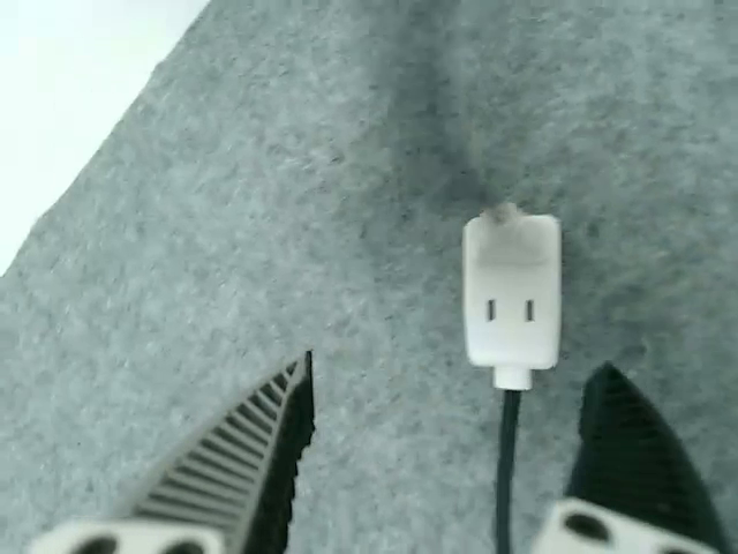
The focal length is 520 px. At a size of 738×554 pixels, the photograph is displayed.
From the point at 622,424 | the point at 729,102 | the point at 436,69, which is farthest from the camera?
the point at 436,69

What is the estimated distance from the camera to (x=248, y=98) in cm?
23.2

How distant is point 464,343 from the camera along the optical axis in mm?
191

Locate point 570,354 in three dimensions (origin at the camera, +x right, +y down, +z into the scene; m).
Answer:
(0.070, 0.026, 0.178)

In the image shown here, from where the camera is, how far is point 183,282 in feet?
0.78

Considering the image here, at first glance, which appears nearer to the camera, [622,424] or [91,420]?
[622,424]

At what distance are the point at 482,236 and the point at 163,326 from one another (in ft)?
0.50

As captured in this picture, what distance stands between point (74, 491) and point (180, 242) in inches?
5.25

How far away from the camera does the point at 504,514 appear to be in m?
0.18

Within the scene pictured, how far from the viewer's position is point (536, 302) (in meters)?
0.16

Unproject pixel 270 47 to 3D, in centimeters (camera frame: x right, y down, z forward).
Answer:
(-4.2, -10.2, 23.0)

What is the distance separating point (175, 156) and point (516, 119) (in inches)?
6.05

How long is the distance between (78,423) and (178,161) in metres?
0.14

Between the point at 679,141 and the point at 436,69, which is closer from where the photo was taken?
the point at 679,141

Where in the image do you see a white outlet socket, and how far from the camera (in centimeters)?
(511, 294), 16.5 centimeters

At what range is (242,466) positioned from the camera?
0.286 feet

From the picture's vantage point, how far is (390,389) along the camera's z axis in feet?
0.66

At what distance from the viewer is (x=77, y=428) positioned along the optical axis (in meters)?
0.26
